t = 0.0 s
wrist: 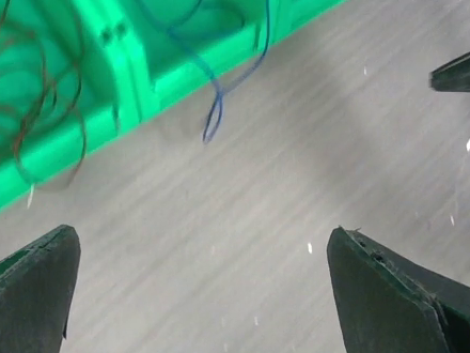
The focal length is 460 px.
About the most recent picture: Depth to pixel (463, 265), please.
52.2 cm

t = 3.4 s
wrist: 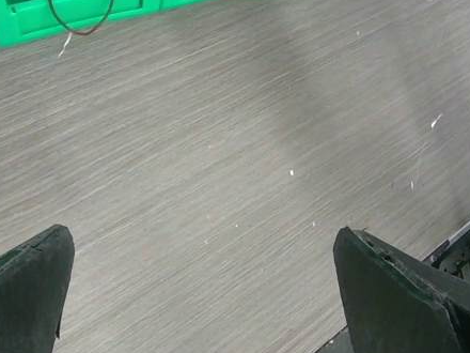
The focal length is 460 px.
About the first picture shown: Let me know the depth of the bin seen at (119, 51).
26.0 cm

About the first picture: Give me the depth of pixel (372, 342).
11.1 cm

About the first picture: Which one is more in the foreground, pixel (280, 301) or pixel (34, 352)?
Pixel (34, 352)

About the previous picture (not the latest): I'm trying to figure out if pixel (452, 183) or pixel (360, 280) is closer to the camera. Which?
Pixel (360, 280)

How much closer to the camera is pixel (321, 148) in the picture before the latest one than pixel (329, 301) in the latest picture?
8.1 cm

